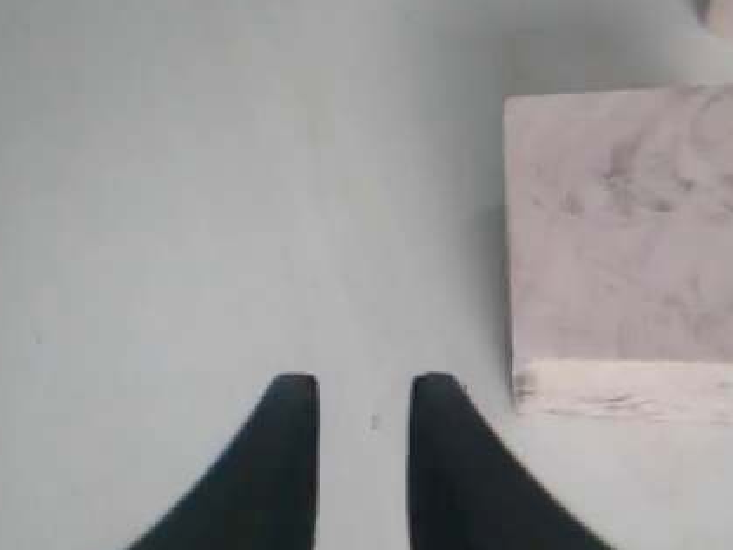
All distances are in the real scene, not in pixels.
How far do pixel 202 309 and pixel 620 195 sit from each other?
0.170 metres

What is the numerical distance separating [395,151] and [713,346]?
0.526 ft

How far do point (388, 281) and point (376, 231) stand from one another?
0.069 ft

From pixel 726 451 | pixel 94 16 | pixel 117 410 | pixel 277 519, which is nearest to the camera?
pixel 277 519

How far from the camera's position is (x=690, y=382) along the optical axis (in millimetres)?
231

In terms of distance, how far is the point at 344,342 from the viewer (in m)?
0.316

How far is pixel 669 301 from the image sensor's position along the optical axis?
0.706 ft

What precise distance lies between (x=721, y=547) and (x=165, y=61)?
0.926 ft

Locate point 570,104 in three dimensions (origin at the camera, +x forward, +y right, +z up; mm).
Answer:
(238, 57, 48)

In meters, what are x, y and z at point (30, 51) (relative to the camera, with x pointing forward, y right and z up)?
(0.386, -0.154, 0.103)

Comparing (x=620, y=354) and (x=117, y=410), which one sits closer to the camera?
(x=620, y=354)

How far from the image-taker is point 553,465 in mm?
289

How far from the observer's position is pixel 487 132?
1.092 feet

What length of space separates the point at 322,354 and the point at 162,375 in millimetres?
61

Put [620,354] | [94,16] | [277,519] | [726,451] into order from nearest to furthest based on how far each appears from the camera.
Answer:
1. [277,519]
2. [620,354]
3. [726,451]
4. [94,16]

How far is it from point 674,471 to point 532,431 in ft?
0.149

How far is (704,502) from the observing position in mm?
278

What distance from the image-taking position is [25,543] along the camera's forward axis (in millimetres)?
314

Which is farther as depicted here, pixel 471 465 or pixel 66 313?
pixel 66 313

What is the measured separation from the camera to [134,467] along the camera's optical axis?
315 millimetres

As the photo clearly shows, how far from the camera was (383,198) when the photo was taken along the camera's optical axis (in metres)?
0.332

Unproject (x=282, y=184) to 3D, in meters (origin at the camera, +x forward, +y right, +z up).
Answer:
(0.342, -0.034, 0.036)

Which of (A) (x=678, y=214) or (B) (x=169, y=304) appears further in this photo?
(B) (x=169, y=304)
